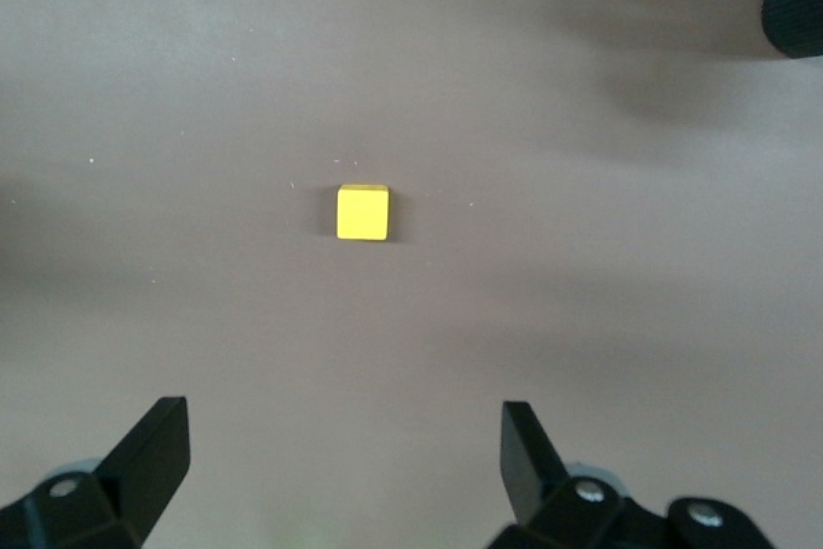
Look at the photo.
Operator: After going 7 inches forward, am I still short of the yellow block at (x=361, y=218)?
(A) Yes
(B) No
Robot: (A)
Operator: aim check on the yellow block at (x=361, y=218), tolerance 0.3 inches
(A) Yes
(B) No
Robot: (B)
